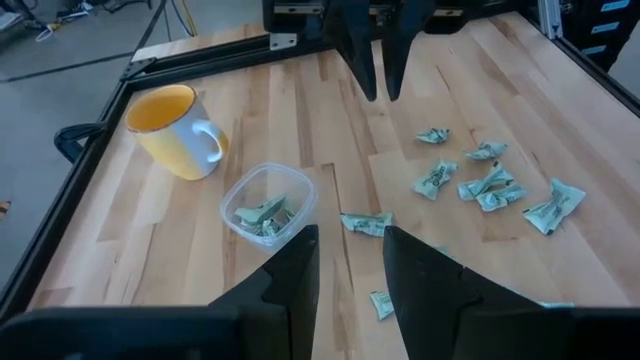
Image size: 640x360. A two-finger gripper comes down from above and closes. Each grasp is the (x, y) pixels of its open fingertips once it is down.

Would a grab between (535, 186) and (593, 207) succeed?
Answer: Yes

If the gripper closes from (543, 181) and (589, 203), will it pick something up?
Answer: Yes

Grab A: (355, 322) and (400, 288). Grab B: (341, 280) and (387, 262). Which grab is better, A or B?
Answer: A

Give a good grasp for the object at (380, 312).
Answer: [[353, 313], [404, 298]]

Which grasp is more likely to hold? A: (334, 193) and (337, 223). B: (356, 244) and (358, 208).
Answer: B

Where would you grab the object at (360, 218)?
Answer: [[366, 208], [369, 244]]

